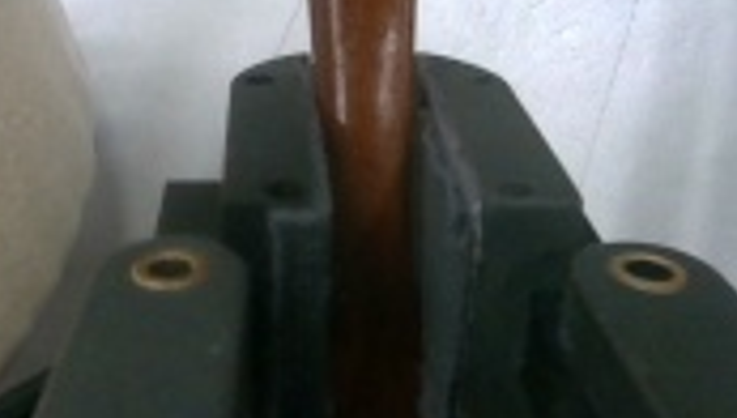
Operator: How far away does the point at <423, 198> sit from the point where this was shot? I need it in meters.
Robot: 0.100 meters
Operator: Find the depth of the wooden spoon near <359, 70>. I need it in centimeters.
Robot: 9.6 centimeters
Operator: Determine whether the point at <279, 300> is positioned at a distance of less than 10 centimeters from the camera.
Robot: yes
